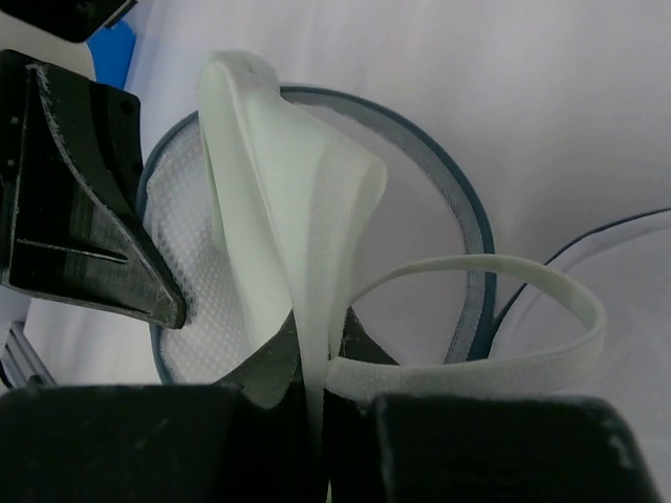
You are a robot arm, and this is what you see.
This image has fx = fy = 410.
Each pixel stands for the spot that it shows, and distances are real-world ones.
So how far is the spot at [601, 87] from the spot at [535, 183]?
Approximately 4.8 cm.
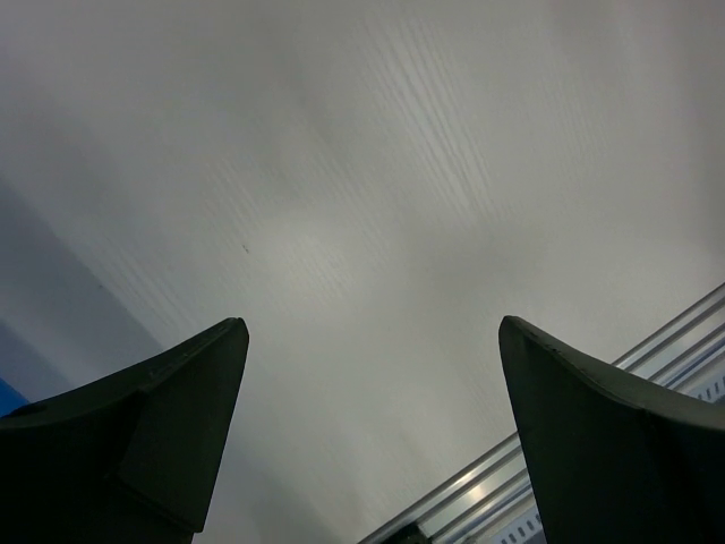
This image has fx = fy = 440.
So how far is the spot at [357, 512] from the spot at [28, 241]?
Approximately 31.4 cm.
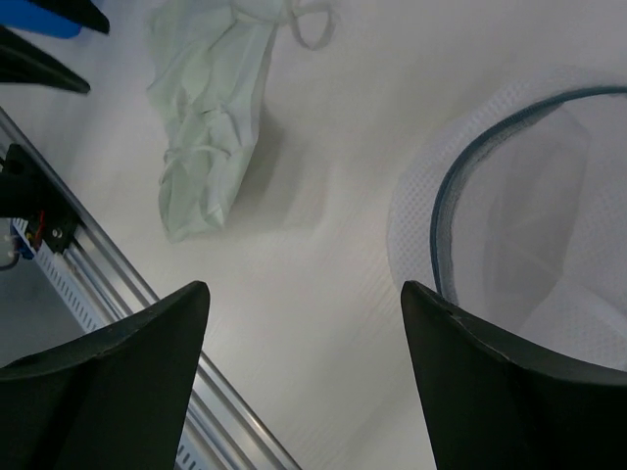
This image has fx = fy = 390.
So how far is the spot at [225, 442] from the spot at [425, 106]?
Approximately 37.8 cm.
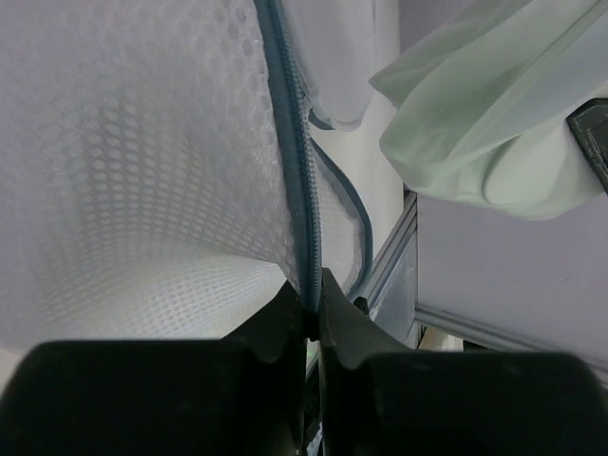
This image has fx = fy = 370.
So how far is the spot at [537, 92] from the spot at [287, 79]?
Approximately 12.0 cm.
